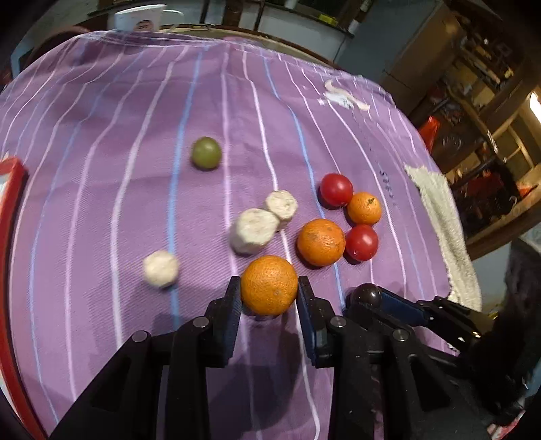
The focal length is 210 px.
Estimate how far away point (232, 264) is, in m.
0.140
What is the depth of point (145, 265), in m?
0.106
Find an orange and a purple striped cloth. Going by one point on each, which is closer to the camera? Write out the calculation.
Orange: at (269, 285), depth: about 10.8 cm
Purple striped cloth: at (101, 169), depth: about 13.0 cm
Comparison: 10.8 < 13.0
Answer: orange
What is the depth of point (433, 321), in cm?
11.9
